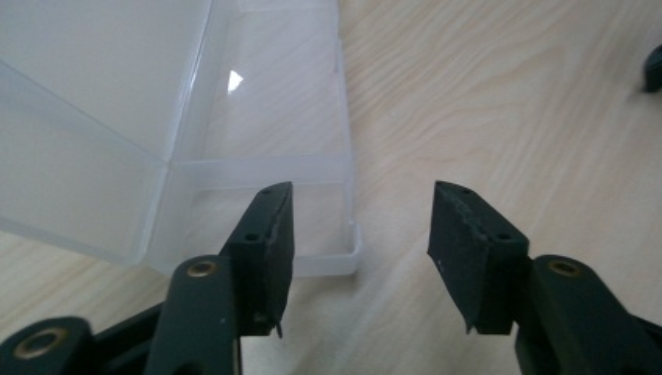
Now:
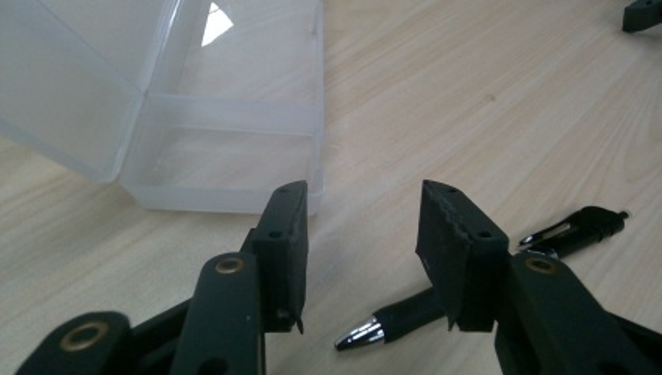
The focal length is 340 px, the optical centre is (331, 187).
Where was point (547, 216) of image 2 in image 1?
out of view
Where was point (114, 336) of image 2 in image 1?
on the gripper
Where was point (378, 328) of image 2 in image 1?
out of view
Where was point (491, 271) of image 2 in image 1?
on the gripper
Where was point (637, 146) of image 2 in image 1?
out of view
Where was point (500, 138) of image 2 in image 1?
out of view
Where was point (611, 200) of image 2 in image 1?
out of view
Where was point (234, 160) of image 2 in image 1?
out of view
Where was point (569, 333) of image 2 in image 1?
on the gripper
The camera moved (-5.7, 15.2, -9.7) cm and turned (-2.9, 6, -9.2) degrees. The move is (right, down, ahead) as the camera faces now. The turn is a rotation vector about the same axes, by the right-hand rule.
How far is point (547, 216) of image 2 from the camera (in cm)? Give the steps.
In image 1: out of view, so can't triangulate
Estimated depth: about 16.0 cm
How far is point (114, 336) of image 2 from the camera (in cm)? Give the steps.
In image 1: it moves with the camera, so can't triangulate
Estimated depth: about 5.2 cm
